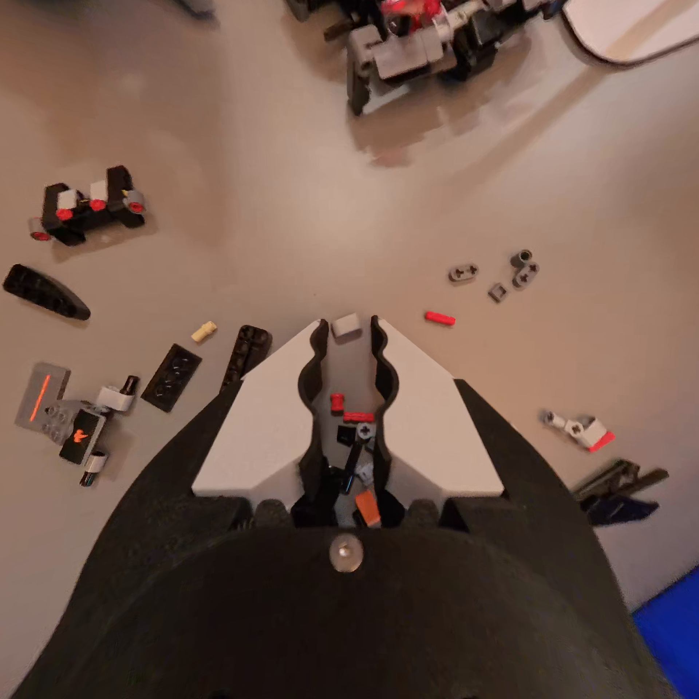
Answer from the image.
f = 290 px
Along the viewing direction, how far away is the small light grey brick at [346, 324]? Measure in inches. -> 6.1
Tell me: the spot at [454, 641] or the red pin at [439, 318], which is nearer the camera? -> spot at [454, 641]
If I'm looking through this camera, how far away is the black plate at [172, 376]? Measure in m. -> 0.152
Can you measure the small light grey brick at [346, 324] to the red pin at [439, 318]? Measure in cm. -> 4.9
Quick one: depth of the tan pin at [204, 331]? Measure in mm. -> 151
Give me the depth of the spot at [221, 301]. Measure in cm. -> 15.7
